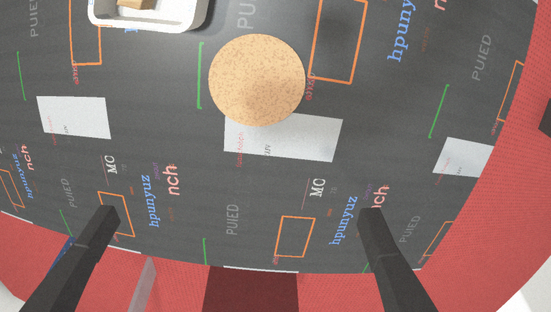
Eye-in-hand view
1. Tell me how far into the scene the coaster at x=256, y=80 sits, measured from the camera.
Roughly 0.274 m.
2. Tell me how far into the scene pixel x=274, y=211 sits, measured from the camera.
Roughly 0.373 m.
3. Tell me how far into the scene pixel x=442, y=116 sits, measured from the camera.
Roughly 0.299 m.
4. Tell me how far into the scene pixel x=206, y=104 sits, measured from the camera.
Roughly 0.292 m.
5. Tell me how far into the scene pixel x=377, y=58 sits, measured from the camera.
Roughly 0.265 m.
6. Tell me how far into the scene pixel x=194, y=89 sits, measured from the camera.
Roughly 0.282 m.
